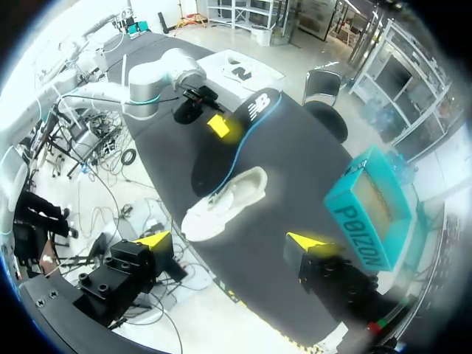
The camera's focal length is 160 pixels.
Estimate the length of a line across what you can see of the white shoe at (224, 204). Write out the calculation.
Actual size ≈ 27.3 cm
Endpoints: (185, 236), (265, 172)
Apparent size = √((265 − 185)² + (236 − 172)²) = 102 px
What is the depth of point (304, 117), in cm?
59.6
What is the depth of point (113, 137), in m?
1.447
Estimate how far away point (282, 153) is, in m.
0.536
